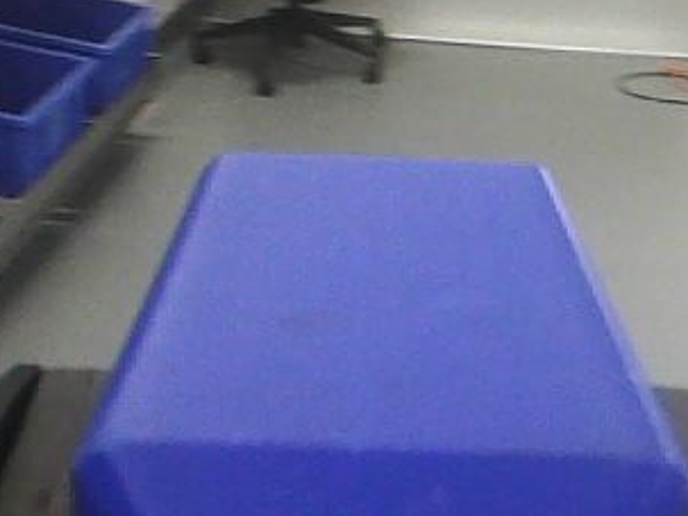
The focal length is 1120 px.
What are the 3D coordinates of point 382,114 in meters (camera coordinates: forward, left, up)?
(3.120, -0.108, 0.396)

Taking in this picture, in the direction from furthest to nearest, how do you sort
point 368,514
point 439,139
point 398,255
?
point 439,139, point 398,255, point 368,514

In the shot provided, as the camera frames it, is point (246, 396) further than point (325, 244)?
No

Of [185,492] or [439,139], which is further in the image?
[439,139]

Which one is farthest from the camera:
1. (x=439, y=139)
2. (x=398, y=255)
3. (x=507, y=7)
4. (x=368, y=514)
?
(x=507, y=7)

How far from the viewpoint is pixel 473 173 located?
0.167m

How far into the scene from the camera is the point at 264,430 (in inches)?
3.25

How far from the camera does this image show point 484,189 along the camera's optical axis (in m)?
0.125

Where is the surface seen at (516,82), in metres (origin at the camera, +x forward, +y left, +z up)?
(3.348, -0.513, 0.519)

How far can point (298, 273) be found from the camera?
0.343 feet

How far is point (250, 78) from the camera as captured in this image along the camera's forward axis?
3.400 metres

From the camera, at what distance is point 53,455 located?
0.333 ft

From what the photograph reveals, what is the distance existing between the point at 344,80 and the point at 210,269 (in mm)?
3330

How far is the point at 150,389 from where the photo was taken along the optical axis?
8.7cm

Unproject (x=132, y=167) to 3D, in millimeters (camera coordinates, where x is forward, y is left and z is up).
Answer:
(2802, 523, 225)

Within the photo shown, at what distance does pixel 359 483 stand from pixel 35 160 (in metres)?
2.225

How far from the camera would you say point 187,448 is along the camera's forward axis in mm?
81

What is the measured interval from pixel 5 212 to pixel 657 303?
49.12 inches

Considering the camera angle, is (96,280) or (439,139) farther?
(439,139)

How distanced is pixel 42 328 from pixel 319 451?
2.120m

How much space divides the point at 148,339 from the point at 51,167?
230.7 cm

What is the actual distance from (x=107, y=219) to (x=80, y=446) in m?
2.513

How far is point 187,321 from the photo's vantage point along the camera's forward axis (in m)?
0.096
